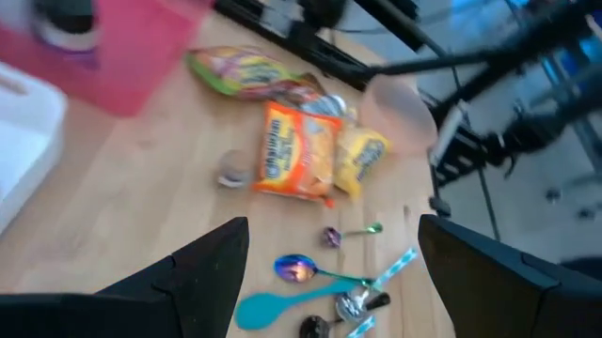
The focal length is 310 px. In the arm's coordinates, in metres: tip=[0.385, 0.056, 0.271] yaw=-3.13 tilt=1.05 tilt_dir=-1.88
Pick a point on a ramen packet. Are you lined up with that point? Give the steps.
Ramen packet: pixel (299, 137)
Going straight down, the gripper lands at: (183, 327)
Error right in the image ≈ 0.098 m
Error up in the image ≈ 0.250 m
Image right, in the arm's axes = (cos(yaw), sin(yaw)) = (cos(-3.13), sin(-3.13)) = (-1.000, -0.012)
Image up, in the arm's axes = (-sin(yaw), cos(yaw)) = (0.012, -1.000)
Move = error right · image right + error up · image up = 0.098 · (-1.000, -0.012) + 0.250 · (0.012, -1.000) = (-0.095, -0.251) m
New position = tip + move = (0.385, 0.056) + (-0.095, -0.251) = (0.290, -0.195) m
Distance to move = √((-0.095)² + (-0.251)²) = 0.268 m
Lined up (within 0.02 m)? 0.268 ≥ 0.02, so no
